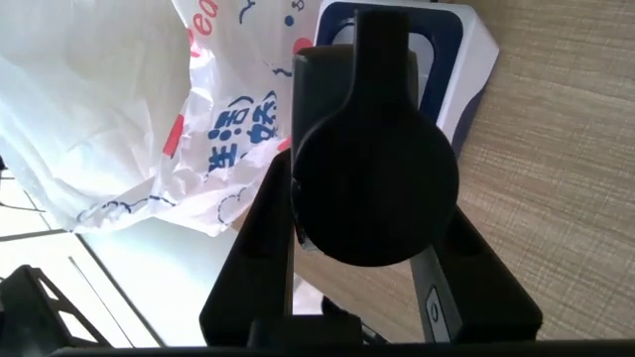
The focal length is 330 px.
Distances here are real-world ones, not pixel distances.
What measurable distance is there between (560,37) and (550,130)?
0.175 feet

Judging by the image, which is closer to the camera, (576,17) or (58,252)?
(576,17)

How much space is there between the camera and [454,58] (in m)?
0.154

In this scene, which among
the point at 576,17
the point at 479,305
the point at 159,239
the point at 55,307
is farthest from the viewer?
the point at 159,239

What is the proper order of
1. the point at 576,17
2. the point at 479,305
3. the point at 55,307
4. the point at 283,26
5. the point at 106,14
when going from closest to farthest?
the point at 479,305, the point at 576,17, the point at 283,26, the point at 106,14, the point at 55,307

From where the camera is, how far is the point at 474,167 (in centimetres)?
21.2

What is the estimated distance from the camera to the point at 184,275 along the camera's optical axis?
1.691 meters

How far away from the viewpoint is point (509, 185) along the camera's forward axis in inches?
7.92

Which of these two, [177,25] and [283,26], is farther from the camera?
[177,25]

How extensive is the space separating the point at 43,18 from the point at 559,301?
18.78 inches

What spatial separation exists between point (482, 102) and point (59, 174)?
345 millimetres

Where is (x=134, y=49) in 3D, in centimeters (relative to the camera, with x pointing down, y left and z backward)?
(-14.6, 20.5, -36.1)

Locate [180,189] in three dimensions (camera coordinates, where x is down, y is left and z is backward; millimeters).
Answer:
(8, 95, -223)

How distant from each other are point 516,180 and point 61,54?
1.399 ft

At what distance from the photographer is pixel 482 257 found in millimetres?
81

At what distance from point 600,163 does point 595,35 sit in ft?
0.229

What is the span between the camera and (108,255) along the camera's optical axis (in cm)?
221.0

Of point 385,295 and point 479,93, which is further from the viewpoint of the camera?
point 385,295

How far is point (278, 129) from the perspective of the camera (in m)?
0.250

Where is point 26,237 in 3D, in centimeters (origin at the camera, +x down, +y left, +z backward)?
(41.8, 207.4, -229.4)

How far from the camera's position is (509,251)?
7.94 inches

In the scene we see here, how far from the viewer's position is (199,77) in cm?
18.5

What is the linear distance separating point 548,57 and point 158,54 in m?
0.372
